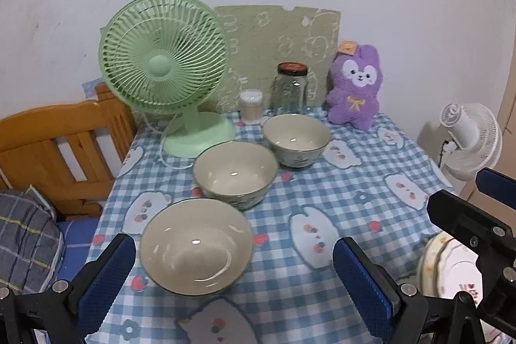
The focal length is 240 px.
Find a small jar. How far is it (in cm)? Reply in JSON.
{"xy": [250, 99], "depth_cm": 53.1}
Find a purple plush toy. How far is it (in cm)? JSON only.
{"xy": [357, 77], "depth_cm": 48.7}
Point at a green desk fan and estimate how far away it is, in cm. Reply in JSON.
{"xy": [164, 47], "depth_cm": 30.2}
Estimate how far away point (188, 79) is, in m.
0.348
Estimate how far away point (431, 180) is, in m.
0.381
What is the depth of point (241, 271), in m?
0.223
